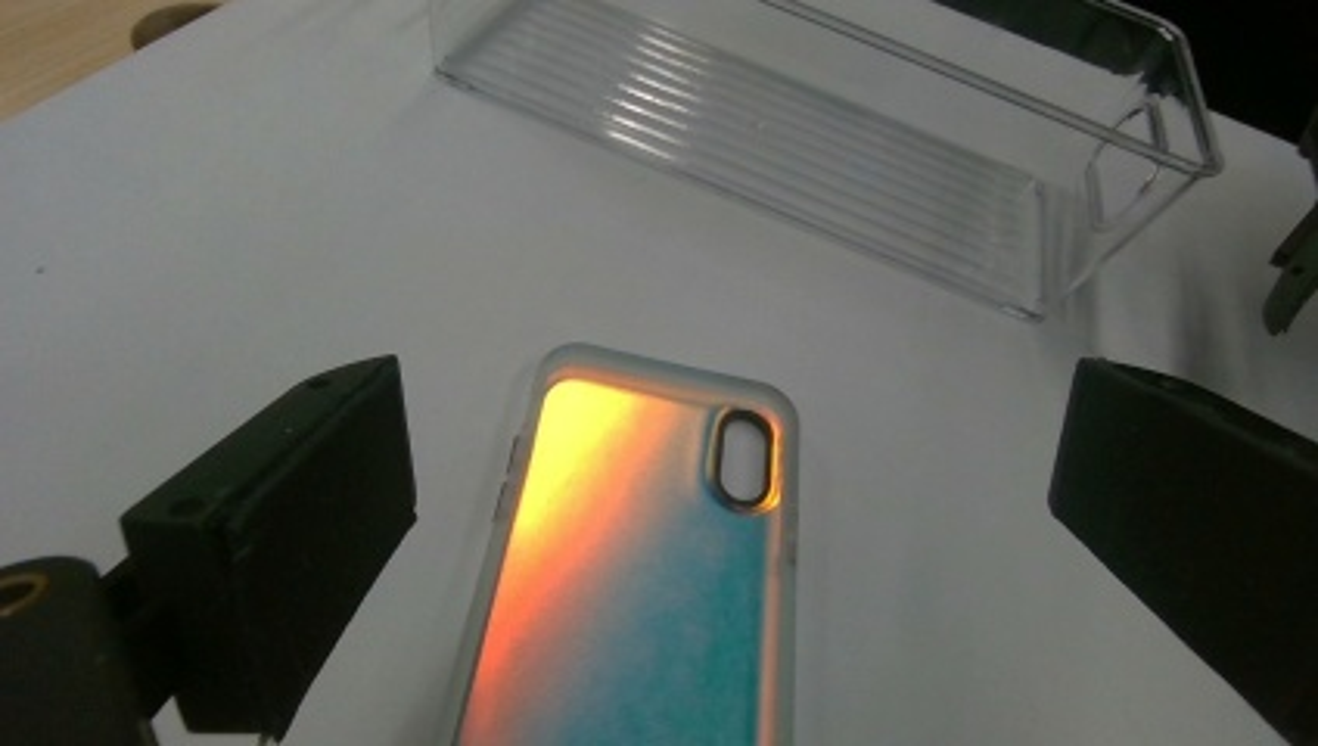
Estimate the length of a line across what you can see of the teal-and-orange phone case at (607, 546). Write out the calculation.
Real size ≈ 7.8 cm
Edge pixels: (490, 544), (795, 551)
Size in the image = √((795 − 490)² + (551 − 544)²) = 305 px
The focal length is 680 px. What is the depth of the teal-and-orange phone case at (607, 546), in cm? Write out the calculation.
Distance from the camera = focal length × real size / size in the image = 680 × 7.8 / 305 = 17.4 cm
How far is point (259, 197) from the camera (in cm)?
20.6
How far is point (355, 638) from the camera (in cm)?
14.7
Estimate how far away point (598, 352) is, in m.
0.201
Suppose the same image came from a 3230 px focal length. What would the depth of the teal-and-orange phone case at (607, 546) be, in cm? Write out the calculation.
Distance from the camera = focal length × real size / size in the image = 3230 × 7.8 / 305 = 82.6 cm
